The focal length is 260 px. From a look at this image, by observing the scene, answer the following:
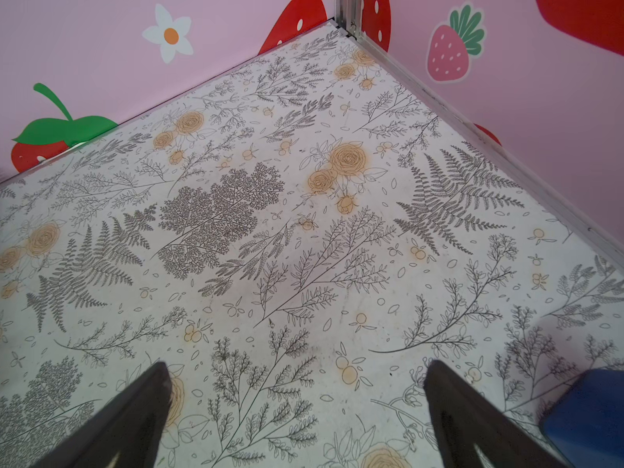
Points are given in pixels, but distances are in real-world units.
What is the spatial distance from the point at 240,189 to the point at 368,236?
0.489 ft

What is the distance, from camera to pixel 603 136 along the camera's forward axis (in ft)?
0.799

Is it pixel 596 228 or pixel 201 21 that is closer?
pixel 596 228

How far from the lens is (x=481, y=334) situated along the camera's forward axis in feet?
0.722

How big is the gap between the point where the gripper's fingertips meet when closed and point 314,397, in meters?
0.136

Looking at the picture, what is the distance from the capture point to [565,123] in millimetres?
263

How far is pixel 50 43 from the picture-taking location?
0.286 metres

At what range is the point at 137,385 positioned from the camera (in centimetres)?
7.8

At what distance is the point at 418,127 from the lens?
30.8 cm

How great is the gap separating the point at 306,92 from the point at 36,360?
399 mm

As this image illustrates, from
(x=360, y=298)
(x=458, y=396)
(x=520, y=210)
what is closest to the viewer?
(x=458, y=396)

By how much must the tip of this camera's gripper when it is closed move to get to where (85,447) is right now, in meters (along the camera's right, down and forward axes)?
(-0.046, -0.002, -0.037)

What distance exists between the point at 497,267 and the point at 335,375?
16.4cm

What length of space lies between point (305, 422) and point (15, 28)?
0.474 meters

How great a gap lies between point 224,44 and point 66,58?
19.9 cm

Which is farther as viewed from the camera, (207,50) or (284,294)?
(207,50)

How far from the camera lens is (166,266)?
264 millimetres

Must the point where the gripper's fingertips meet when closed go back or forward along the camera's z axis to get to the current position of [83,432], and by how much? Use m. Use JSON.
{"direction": "back", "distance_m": 0.033}

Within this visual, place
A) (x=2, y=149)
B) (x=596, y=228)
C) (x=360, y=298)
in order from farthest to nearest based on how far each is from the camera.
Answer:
(x=2, y=149) > (x=596, y=228) > (x=360, y=298)

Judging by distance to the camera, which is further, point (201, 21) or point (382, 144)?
point (201, 21)

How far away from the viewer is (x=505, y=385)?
8.09 inches

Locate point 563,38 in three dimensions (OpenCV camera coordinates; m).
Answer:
(0.215, -0.158, 0.234)

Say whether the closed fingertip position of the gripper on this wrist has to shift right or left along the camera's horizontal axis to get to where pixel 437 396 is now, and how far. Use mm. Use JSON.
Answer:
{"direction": "right", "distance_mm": 48}

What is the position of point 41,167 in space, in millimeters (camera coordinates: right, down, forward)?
(-371, -86, 339)

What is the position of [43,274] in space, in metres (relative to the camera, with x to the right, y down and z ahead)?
(-0.293, 0.041, 0.272)

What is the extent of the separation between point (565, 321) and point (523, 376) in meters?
0.056

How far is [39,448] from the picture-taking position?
0.210m
